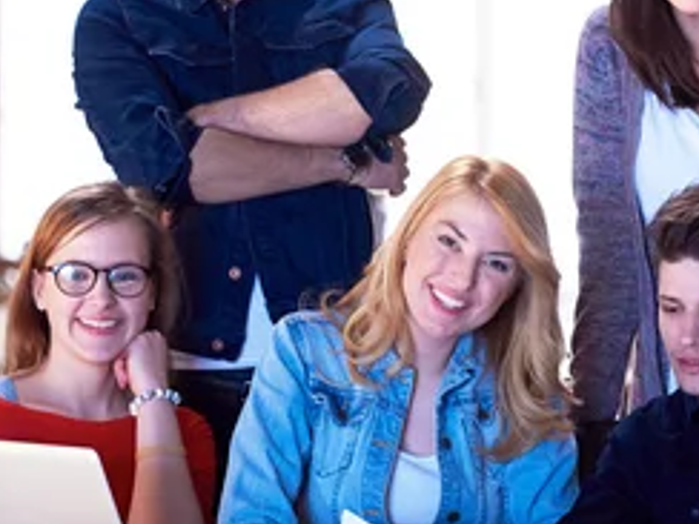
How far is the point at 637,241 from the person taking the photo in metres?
5.11

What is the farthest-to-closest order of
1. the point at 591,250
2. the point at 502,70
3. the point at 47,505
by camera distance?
the point at 502,70 > the point at 591,250 > the point at 47,505

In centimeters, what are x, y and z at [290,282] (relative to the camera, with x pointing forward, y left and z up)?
(552, 8, -3)

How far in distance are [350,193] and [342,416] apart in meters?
0.72

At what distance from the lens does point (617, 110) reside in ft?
16.8

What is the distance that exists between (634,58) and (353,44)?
650 mm

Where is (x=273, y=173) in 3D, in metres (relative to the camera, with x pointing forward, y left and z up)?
(5.47, 0.10, 0.12)

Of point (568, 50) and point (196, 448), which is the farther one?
point (568, 50)

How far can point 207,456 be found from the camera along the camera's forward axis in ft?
17.2

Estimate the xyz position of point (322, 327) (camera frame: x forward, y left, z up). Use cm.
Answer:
(506, 3, -8)

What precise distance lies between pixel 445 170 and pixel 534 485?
1.37 ft

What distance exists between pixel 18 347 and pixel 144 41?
22.0 inches

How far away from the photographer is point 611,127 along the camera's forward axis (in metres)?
5.12

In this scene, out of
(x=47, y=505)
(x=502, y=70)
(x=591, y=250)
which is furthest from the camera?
(x=502, y=70)

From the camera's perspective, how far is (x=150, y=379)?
508 centimetres

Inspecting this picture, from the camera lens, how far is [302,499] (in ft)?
16.5

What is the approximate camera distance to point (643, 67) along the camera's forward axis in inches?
199

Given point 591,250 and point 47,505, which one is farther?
point 591,250

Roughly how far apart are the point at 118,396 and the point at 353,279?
0.54 metres

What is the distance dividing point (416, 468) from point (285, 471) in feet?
0.55

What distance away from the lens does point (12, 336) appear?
17.1 ft

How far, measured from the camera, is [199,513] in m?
5.05

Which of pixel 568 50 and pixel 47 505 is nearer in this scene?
pixel 47 505
